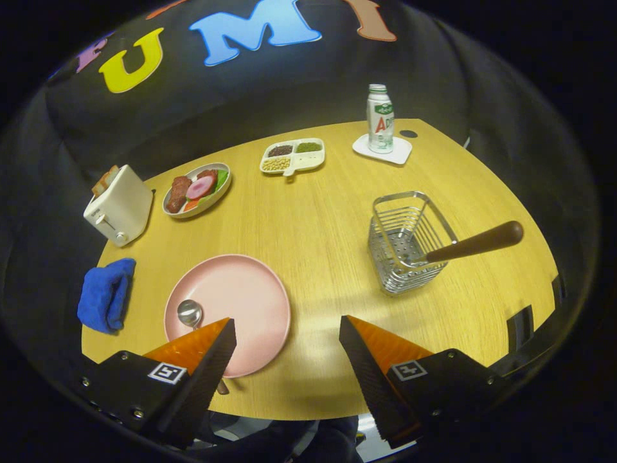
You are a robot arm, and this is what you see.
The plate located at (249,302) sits 26.4 cm from the camera.
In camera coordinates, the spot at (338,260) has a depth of 29.8 cm.
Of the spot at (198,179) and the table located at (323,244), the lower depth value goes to the table located at (323,244).
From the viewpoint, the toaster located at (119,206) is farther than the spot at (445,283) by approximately 9.4 cm.
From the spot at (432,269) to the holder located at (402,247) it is 9.8 cm.
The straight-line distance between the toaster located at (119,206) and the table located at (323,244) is 46.5 cm.
